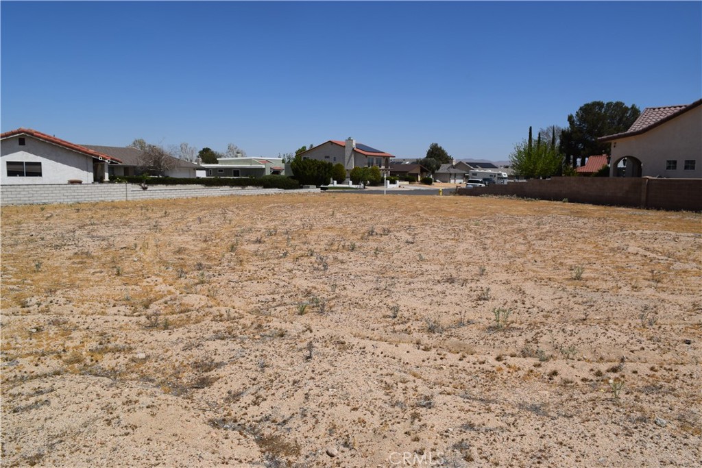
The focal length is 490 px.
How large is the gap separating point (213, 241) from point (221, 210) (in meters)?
9.95

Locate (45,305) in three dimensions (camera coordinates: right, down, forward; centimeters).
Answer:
(-509, 120, 825)

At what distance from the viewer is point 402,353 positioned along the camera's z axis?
664cm

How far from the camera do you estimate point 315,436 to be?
4.81 meters

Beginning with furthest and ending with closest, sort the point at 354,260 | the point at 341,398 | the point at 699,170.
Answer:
1. the point at 699,170
2. the point at 354,260
3. the point at 341,398

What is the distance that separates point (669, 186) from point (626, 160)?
41.6ft

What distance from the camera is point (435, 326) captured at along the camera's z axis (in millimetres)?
7602

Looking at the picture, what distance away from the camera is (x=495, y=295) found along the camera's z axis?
361 inches

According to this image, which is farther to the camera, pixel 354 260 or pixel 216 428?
pixel 354 260

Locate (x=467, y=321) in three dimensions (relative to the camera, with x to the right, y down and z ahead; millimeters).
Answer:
(1836, 1387, 7820)

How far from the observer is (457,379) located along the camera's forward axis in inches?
233

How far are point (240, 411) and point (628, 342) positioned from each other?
526 cm

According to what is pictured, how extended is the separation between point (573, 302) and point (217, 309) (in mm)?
6166

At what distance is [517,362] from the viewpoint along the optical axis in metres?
6.35

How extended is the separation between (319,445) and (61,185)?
28.6 meters

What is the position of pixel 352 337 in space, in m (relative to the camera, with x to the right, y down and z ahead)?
(0.01, 1.51, 7.20)

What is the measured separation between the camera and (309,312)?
27.3 feet

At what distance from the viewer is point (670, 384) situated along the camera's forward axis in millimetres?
5652

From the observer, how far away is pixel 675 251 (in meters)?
13.1

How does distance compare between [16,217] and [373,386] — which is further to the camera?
[16,217]

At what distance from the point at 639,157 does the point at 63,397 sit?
35.6 m

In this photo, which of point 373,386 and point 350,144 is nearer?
point 373,386

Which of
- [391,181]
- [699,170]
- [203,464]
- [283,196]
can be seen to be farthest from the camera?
[391,181]
